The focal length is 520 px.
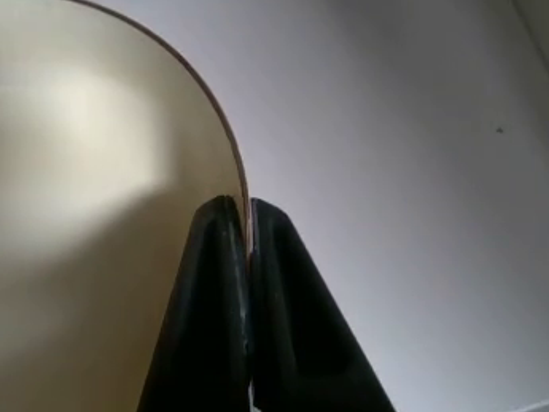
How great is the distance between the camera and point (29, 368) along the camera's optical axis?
14.4cm

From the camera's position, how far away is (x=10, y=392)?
5.56 inches

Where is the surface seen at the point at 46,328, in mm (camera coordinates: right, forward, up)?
(-68, 147, -37)

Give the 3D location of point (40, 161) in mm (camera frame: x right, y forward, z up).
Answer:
(-74, 157, 14)

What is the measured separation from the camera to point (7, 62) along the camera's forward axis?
15.4cm

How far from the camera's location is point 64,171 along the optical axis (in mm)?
157

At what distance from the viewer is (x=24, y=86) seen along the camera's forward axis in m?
0.157

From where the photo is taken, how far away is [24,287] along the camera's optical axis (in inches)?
5.96

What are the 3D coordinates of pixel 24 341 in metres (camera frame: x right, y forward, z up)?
(-0.075, 0.146, -0.041)

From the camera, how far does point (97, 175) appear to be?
15.6 centimetres

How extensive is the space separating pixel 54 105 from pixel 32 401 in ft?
0.295

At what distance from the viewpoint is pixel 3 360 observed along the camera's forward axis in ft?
0.473

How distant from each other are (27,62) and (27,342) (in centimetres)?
8.6

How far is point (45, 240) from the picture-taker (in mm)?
155
